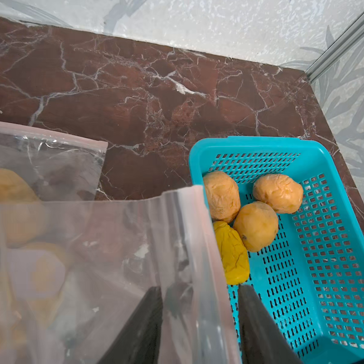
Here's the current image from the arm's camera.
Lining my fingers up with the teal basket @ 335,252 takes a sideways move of 219 mm to the right.
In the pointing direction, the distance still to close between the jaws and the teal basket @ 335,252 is 182 mm.
